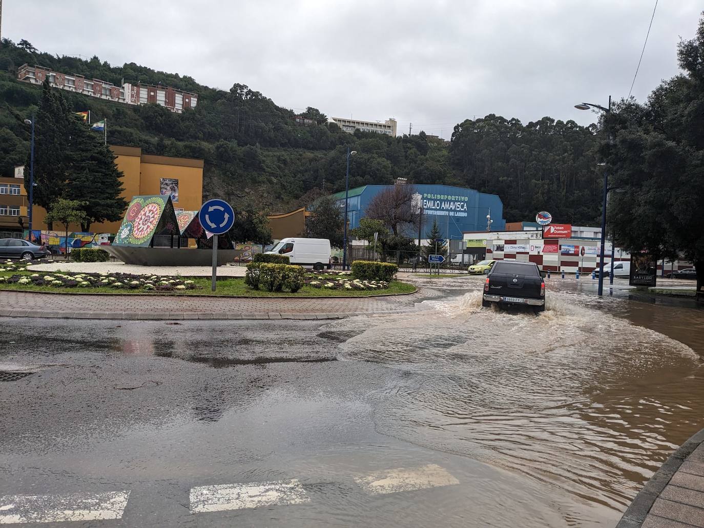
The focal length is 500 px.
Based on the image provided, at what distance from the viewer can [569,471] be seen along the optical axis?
389cm

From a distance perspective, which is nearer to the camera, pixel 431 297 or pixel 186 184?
pixel 431 297

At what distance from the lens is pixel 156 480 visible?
3.37 meters

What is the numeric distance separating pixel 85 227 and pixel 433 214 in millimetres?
45333

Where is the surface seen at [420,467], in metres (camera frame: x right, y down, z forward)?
(0.52, 1.54, 3.76)

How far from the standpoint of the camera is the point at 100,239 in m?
50.8

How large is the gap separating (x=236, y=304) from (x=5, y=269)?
12.1m

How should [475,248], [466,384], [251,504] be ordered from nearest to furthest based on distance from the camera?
[251,504] → [466,384] → [475,248]

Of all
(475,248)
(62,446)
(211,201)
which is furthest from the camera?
(475,248)

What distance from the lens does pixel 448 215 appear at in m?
74.9

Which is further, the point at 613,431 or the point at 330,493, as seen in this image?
the point at 613,431

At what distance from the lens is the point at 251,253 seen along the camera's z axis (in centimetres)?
5162

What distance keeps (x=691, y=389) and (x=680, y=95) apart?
744 inches

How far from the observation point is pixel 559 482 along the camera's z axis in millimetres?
3678

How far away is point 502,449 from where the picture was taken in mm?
4238

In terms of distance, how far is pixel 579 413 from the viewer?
5.34 metres

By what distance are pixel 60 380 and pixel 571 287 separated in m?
29.6

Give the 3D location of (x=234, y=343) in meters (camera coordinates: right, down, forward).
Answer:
(-1.98, 1.34, 8.39)

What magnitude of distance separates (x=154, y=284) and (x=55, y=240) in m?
41.6

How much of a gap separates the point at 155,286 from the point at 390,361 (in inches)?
384

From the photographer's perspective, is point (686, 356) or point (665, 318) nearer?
point (686, 356)

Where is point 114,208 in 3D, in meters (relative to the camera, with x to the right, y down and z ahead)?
(-25.13, -5.84, 52.50)

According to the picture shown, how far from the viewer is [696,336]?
1179 centimetres
